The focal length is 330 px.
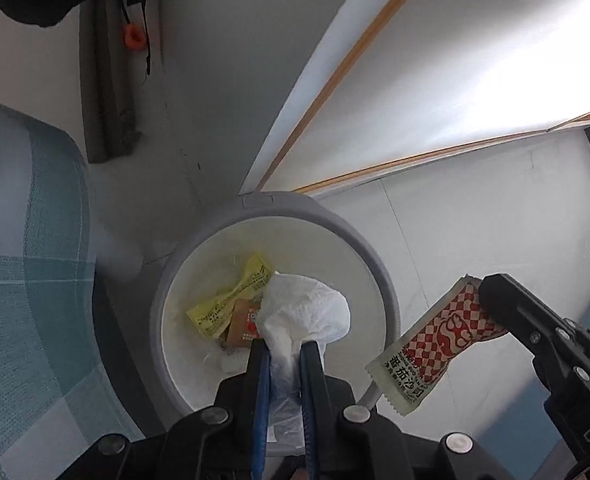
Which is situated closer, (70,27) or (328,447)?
(328,447)

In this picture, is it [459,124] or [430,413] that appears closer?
[459,124]

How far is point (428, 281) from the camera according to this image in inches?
21.40

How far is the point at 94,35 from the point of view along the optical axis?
0.41 metres

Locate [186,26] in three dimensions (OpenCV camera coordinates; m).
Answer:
(-0.079, -0.164, 0.205)

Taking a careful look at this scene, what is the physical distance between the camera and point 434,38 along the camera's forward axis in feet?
0.37

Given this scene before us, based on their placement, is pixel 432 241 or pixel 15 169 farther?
pixel 432 241

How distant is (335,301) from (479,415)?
667 millimetres

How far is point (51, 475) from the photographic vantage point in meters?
0.08

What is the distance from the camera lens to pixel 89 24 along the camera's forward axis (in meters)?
0.41

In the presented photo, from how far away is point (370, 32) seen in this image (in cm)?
9.6

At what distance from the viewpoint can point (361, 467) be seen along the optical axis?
0.06 m

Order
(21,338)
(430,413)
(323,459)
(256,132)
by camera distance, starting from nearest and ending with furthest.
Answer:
(323,459), (21,338), (256,132), (430,413)

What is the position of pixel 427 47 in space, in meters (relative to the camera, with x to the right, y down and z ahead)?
(0.058, -0.085, 0.119)

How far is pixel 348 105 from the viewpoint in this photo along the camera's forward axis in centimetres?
16.5

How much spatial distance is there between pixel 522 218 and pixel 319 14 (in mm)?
808

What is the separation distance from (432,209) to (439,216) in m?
0.02

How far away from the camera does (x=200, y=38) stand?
0.623 ft

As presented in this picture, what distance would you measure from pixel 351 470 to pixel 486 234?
68.3 centimetres

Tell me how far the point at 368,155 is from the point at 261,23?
0.21m

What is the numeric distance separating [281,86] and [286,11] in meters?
0.04

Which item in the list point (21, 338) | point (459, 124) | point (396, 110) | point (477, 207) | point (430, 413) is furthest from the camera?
point (477, 207)

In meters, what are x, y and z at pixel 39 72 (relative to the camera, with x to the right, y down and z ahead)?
(-0.421, -0.298, 0.383)
